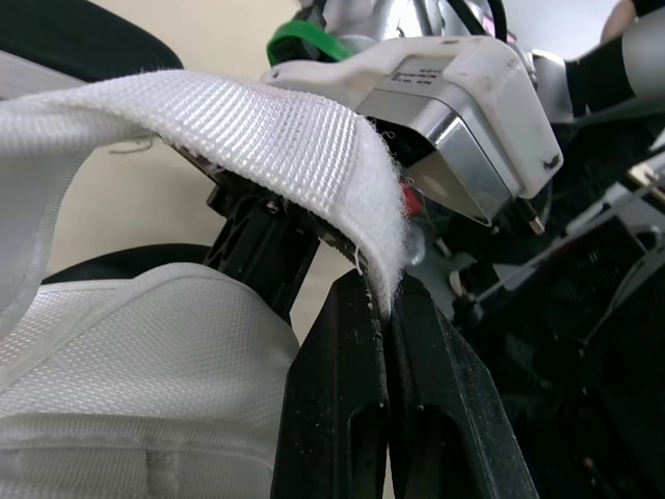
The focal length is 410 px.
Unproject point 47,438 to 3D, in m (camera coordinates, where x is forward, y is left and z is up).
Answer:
(0.077, 0.055, -0.037)

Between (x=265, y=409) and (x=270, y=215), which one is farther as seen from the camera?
(x=270, y=215)

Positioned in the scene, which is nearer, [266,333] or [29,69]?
[266,333]

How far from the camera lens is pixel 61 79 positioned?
183mm

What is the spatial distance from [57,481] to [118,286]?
41 millimetres

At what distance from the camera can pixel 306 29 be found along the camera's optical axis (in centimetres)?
13.6

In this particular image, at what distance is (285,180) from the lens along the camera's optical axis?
6.8cm

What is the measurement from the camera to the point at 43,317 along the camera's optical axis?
0.289ft

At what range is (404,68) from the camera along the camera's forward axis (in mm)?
104

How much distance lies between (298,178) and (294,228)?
6.3cm

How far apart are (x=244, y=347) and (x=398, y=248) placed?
1.71 inches

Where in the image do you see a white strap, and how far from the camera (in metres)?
[240, 135], 0.069 metres

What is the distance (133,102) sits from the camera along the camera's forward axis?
0.203 ft

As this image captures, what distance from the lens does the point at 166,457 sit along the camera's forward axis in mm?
84

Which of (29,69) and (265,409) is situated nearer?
(265,409)

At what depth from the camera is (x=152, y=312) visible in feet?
0.298

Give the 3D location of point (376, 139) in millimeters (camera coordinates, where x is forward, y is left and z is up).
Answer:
(91, -9, 24)

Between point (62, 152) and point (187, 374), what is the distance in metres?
0.049
